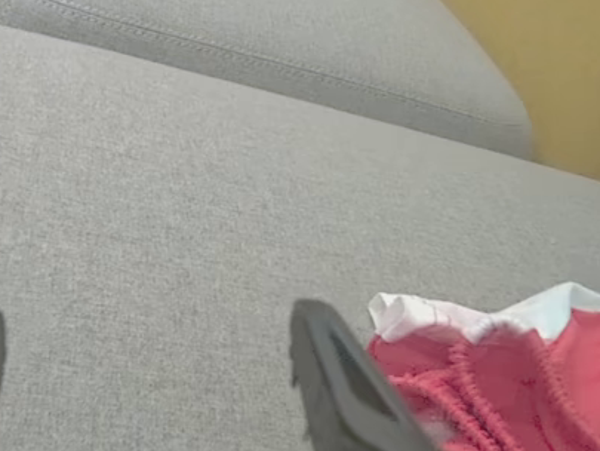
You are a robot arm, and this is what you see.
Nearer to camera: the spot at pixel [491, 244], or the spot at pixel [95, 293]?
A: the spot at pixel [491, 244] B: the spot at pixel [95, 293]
B
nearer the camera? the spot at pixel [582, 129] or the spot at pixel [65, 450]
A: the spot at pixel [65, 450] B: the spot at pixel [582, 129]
A
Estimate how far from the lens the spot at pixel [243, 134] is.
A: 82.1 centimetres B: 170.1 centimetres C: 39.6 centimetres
C
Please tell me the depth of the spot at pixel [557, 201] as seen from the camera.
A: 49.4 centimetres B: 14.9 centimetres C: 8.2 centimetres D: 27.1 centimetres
A
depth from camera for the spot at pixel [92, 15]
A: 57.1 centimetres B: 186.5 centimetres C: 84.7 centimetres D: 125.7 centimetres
A
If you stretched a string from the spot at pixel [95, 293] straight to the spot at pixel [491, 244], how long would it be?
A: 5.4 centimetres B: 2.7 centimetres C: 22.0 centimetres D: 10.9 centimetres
C
